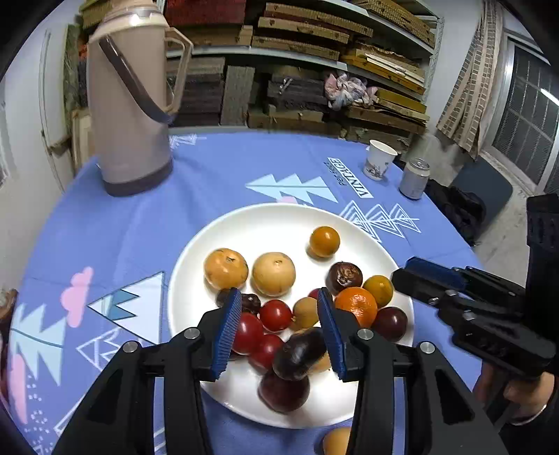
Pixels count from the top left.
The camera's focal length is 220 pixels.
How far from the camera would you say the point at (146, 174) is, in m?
0.315 m

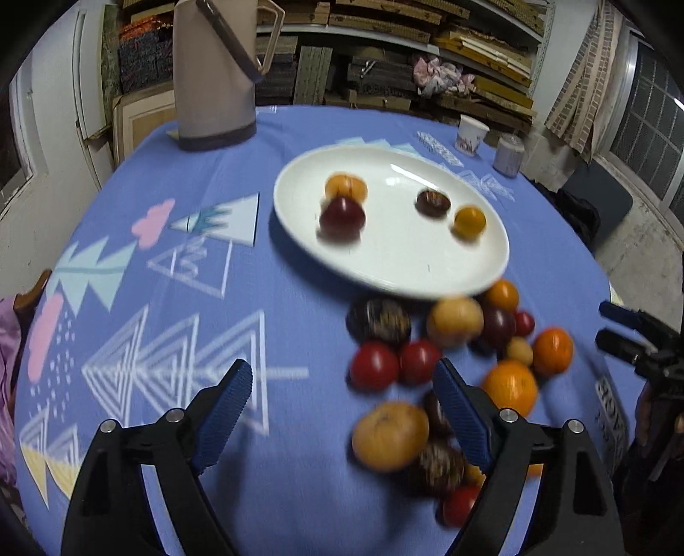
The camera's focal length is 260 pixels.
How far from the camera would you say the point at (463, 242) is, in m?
0.270 m

